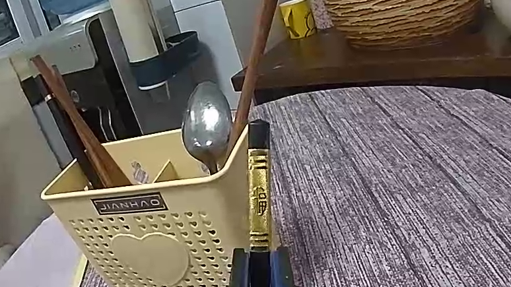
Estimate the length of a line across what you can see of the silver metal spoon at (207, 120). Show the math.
True size ≈ 5.6 cm
Edges: (200, 161), (215, 81)
Size in the image = √((215 - 200)² + (161 - 81)²) = 81 px
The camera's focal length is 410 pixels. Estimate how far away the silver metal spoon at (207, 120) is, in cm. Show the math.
Distance from the camera = focal length · true size / size in the image = 410 · 5.6 / 81 = 28.3 cm
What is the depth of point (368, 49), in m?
0.83
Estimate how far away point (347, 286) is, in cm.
31.0
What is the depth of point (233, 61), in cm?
100.9
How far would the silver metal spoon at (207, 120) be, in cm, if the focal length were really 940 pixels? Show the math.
Distance from the camera = focal length · true size / size in the image = 940 · 5.6 / 81 = 65.0 cm
